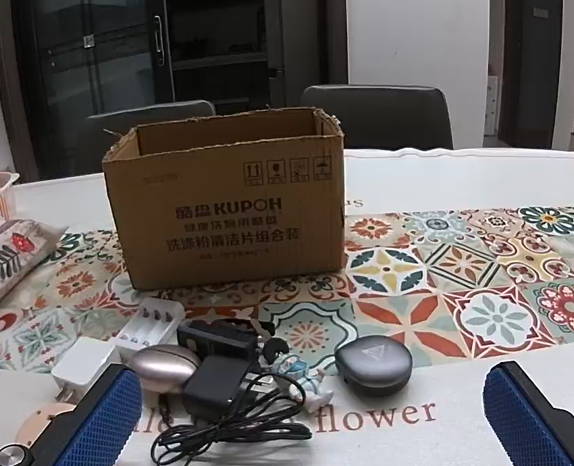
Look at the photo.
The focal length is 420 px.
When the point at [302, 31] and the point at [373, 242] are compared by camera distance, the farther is the point at [302, 31].
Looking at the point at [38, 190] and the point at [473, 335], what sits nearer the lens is the point at [473, 335].
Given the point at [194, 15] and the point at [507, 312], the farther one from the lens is the point at [194, 15].
